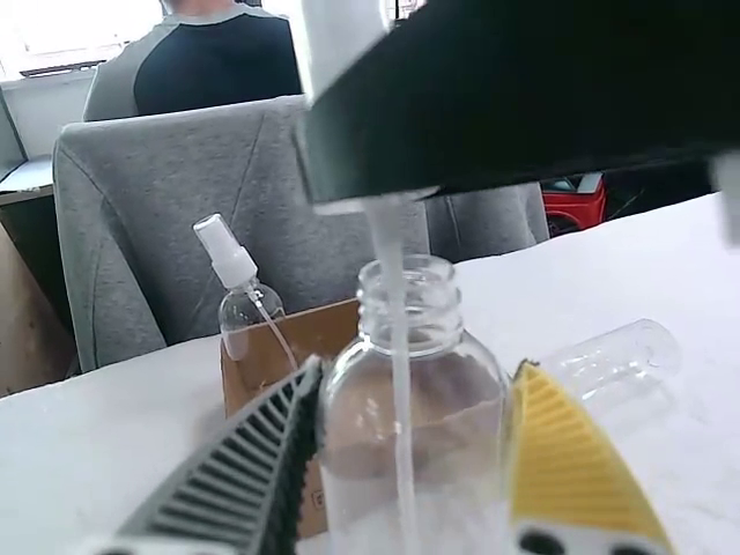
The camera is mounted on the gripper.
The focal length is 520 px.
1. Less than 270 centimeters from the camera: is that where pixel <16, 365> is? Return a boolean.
True
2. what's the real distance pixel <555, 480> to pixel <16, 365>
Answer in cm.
138.8 centimeters
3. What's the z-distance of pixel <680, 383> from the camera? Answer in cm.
33.0 centimeters
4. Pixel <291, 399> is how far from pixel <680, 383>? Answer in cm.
30.8 centimeters
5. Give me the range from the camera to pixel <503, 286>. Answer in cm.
49.8 centimeters
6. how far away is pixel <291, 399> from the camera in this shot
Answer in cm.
11.0 centimeters
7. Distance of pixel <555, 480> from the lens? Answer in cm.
8.7 centimeters
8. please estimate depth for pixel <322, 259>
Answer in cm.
55.0 centimeters
